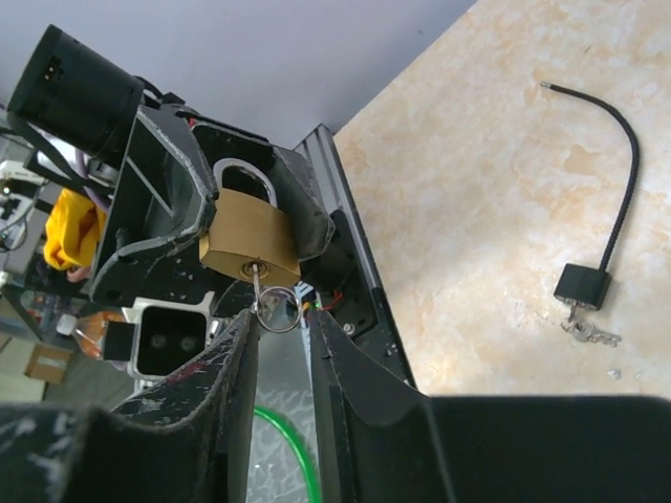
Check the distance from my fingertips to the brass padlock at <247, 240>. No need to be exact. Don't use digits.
Twenty-nine millimetres
